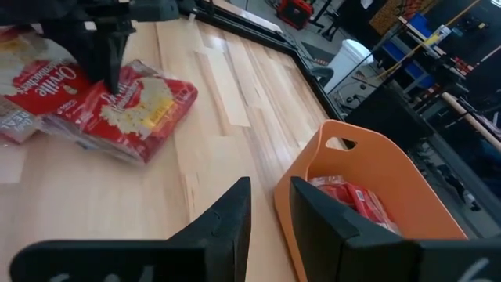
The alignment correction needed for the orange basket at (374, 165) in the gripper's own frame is 17 centimetres to the right and 11 centimetres down.
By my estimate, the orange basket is 37 centimetres from the camera.
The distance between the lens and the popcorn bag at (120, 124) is 26 centimetres.
